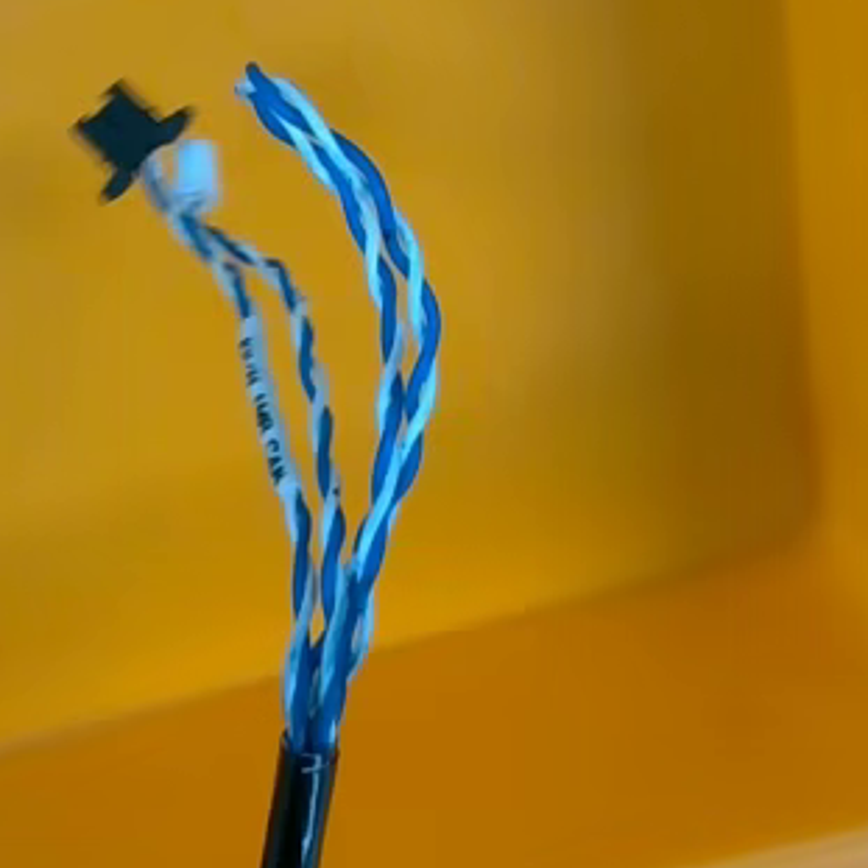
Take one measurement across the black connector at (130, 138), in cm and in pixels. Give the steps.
True size ~ 1.1 cm
Opposite edges: (98, 107), (150, 158)
Apparent size = sqrt((150 - 98)**2 + (158 - 107)**2) = 73 px
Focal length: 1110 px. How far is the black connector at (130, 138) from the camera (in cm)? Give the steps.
Depth = focal length * true size / apparent size = 1110 * 1.1 / 73 = 16.7 cm
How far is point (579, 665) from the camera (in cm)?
21.0
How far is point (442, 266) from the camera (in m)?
0.19
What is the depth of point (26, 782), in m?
0.22
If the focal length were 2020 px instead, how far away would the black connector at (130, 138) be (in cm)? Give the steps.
Depth = focal length * true size / apparent size = 2020 * 1.1 / 73 = 30.4 cm
